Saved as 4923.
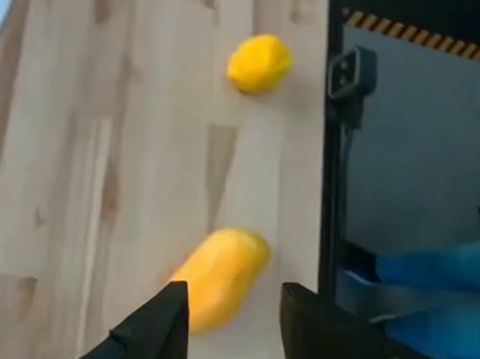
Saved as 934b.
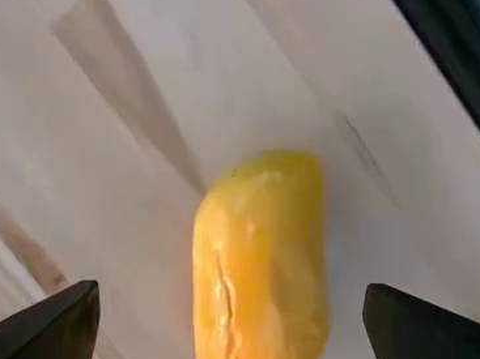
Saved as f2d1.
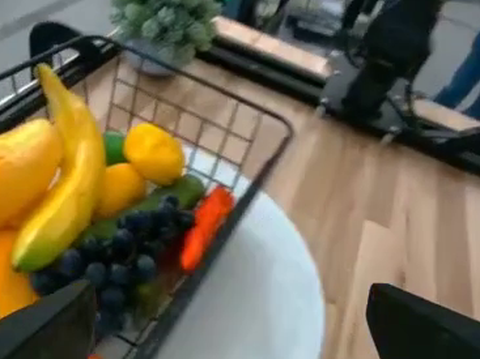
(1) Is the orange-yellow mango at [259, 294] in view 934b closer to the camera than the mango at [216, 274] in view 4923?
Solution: Yep
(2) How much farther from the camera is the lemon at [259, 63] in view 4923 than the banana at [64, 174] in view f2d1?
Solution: 2.2 in
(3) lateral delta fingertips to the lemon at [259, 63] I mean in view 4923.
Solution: Right 1.7 in
